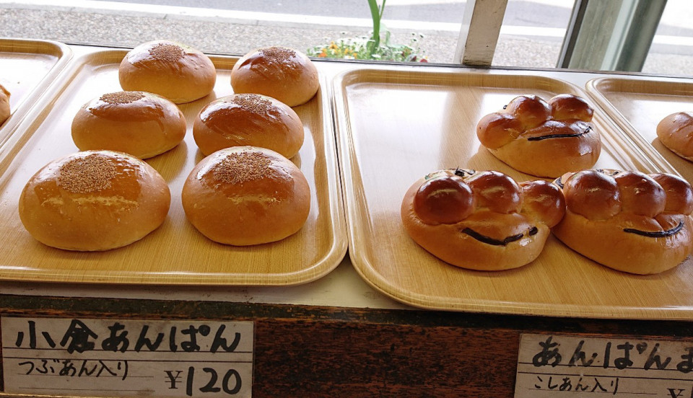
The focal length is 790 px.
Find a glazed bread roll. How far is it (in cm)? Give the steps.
Position in the image: (481, 217)
Edge pixels: (402, 214), (558, 221)
Apparent span = √((558 − 402)² + (221 − 214)²) = 156 px
Physical span ≈ 10.2 cm
Distance = focal length × physical span / apparent span = 790 × 10.2 / 156 = 51.7 cm
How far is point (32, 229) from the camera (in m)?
0.500
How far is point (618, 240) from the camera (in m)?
0.514
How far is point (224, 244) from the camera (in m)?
0.520
